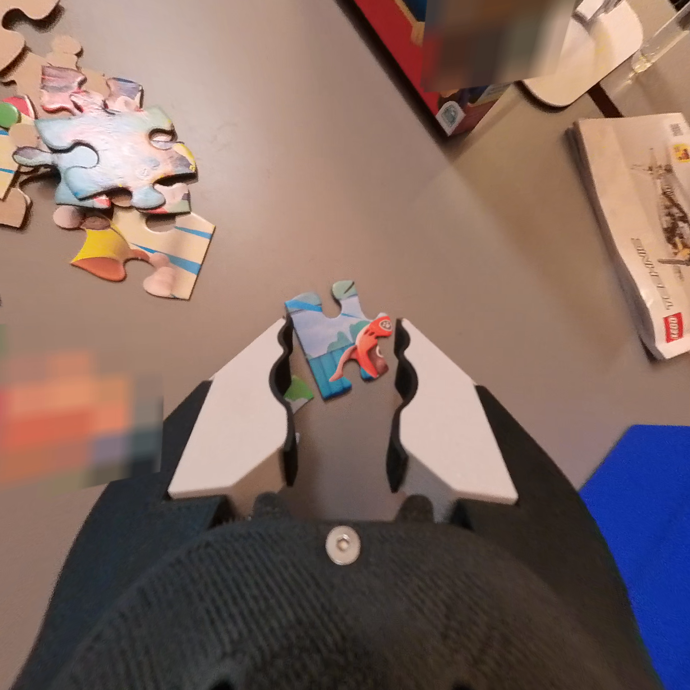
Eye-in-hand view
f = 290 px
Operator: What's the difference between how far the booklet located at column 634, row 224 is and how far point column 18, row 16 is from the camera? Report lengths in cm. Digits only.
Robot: 7.4
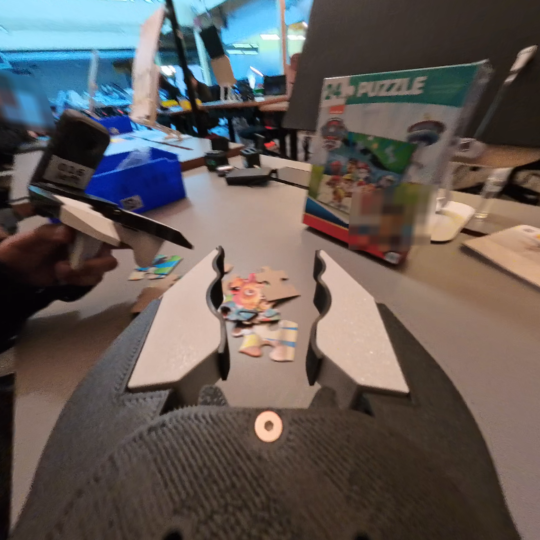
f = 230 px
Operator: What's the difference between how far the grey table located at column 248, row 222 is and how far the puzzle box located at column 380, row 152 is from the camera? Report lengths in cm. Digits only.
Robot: 17.8
